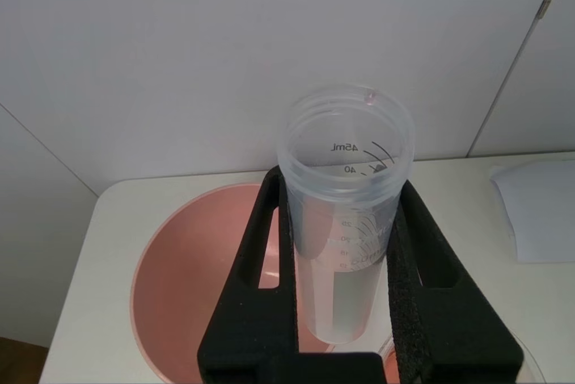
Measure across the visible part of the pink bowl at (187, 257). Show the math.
Actual size ≈ 12.6 cm
Edge pixels: (155, 372), (208, 192)
Size in the image = √((208 − 155)² + (372 − 192)²) = 188 px
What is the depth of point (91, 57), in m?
0.25
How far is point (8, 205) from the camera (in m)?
0.39
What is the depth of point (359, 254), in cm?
10.9
